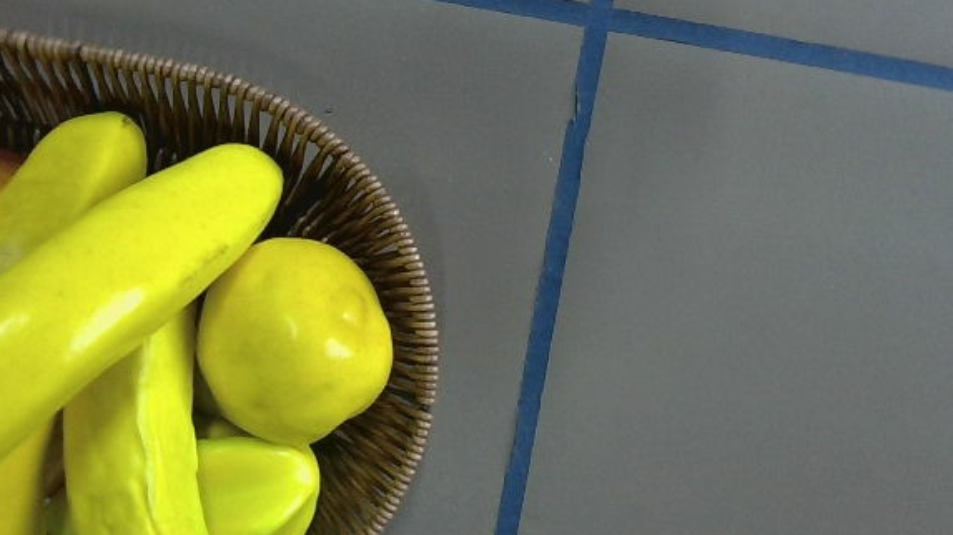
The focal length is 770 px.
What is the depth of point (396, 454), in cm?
30.8
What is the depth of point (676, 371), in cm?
34.6
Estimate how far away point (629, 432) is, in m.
0.347
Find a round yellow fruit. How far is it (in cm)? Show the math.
Pixel: (296, 349)
Endpoints: (211, 392), (372, 285)
Size in the image = √((372 − 211)² + (392 − 285)²) = 193 px
Physical size ≈ 7.0 cm
Distance from the camera = focal length × physical size / size in the image = 770 × 7.0 / 193 = 27.9 cm
